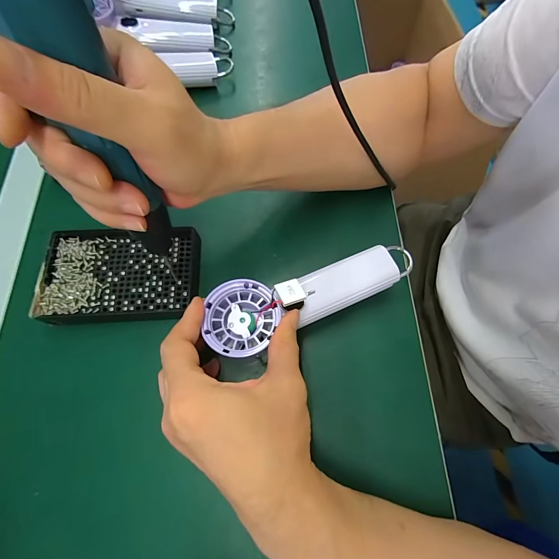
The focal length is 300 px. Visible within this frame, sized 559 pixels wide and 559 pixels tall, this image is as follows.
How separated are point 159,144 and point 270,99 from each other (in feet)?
1.03

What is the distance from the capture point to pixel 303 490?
0.542ft

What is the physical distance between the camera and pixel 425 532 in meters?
0.18

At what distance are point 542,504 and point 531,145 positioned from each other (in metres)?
1.04

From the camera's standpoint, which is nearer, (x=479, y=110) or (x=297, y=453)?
(x=297, y=453)

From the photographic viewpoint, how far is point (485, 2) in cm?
173.6

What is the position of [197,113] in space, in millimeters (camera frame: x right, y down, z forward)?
(-47, -95, 186)

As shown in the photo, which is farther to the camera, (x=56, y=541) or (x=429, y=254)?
(x=429, y=254)

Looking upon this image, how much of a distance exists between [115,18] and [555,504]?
4.542ft

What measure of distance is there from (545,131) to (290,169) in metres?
0.20

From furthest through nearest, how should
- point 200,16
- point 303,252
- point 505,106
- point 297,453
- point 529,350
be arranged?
point 200,16 > point 303,252 > point 529,350 > point 505,106 > point 297,453

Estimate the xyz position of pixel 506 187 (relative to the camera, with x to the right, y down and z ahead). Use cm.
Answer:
(22.2, -8.9, 28.4)

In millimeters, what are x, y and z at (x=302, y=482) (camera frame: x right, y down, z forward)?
(14, 119, 167)

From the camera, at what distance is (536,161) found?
0.796 ft

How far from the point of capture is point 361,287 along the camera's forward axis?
26.1 cm

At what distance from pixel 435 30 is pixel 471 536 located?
1.73 m

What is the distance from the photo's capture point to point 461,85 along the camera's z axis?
0.25 m

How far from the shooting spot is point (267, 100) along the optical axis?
42.0cm

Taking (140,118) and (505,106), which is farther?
(505,106)

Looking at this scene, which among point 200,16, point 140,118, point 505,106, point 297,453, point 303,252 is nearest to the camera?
point 140,118

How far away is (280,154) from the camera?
239 millimetres

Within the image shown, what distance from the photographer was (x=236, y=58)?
0.44 m

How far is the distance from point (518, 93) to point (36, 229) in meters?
0.46
